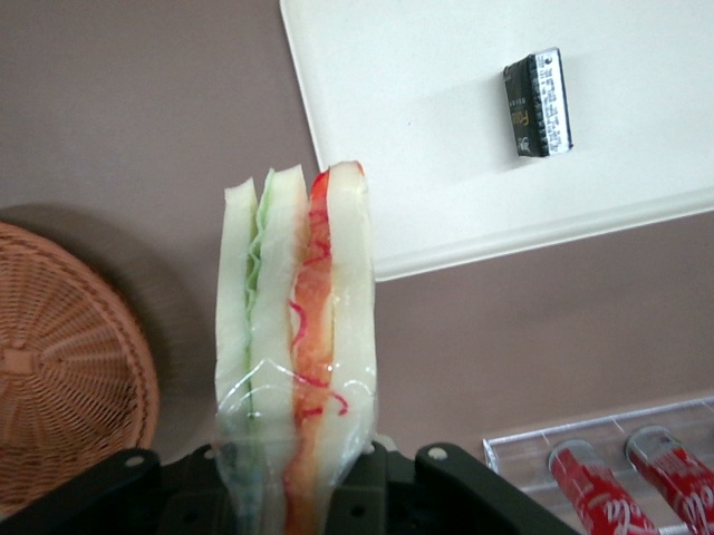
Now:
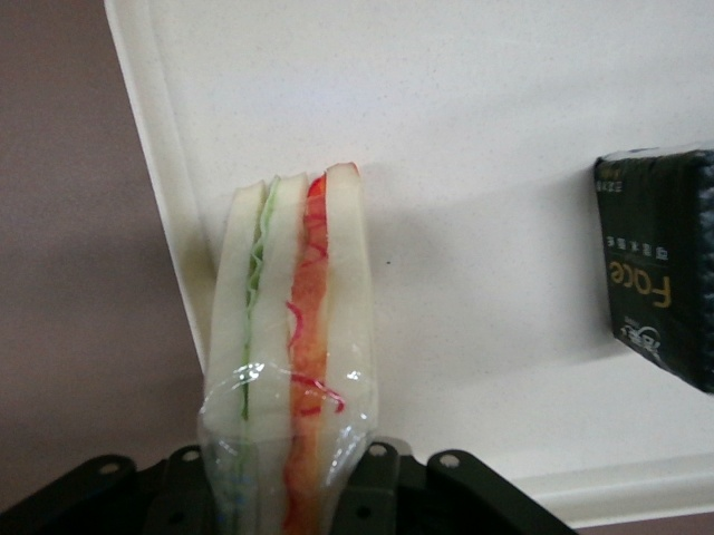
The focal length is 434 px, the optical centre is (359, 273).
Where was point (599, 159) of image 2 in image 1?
[505, 66]
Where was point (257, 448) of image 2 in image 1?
moved
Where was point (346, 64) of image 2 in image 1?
[385, 28]
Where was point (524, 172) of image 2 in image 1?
[471, 75]
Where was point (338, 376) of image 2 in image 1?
moved
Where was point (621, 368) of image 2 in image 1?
[525, 172]
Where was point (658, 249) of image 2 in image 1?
[523, 99]
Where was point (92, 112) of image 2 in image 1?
[264, 59]
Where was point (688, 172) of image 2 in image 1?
[527, 63]
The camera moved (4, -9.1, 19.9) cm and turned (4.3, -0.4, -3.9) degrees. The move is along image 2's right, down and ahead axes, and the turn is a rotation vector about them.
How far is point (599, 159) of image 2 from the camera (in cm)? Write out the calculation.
Same point in image 1: (505, 66)
Lens distortion: small
With the camera's turn undone = (505, 66) rotated by (-4.3, 0.4, 3.9) degrees = (516, 114)
Shift in x = 516 - 599 = -83 px
Pixels from centre = 516 - 359 = 157 px
Depth = (focal length × move right - pixels from centre × move ahead) / shift = (434 × 4 - 157 × 19.9) / (-83) = (1736 - 3124.3) / (-83) = -1388.3 / (-83) = 16.7 cm
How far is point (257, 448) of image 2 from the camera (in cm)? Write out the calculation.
Same point in image 1: it moved, so can't triangulate
Estimated depth ≈ 10.8 cm
